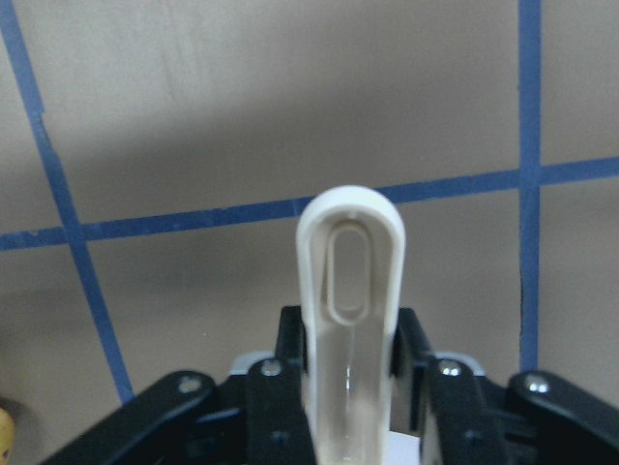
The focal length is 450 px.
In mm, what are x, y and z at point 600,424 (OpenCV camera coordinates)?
(60, 40, 93)

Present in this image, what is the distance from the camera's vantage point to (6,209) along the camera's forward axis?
24.6 centimetres

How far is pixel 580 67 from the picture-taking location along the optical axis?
0.212 metres

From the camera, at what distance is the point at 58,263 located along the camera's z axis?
0.255 metres

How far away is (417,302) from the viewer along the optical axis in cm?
24.7

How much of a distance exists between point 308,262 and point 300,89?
0.116 m

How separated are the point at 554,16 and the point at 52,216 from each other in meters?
0.275

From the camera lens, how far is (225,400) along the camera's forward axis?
108mm

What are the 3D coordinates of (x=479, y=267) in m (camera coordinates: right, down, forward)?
(0.088, 0.020, 0.238)

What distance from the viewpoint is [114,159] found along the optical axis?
0.235 meters

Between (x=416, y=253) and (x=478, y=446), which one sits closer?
(x=478, y=446)

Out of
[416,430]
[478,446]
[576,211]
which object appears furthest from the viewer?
[576,211]

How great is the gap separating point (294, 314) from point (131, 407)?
62 mm

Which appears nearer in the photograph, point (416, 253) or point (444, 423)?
point (444, 423)

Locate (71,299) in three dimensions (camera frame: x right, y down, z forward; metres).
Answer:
(-0.141, 0.040, 0.260)

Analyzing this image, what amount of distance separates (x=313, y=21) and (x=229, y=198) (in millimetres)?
97

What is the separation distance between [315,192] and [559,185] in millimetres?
124

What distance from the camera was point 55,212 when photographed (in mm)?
246

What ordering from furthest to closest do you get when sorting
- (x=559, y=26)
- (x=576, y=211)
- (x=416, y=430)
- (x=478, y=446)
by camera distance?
1. (x=576, y=211)
2. (x=559, y=26)
3. (x=416, y=430)
4. (x=478, y=446)

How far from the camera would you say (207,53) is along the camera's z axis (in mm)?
218

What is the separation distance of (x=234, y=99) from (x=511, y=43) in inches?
5.34

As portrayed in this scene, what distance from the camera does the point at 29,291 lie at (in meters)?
0.259
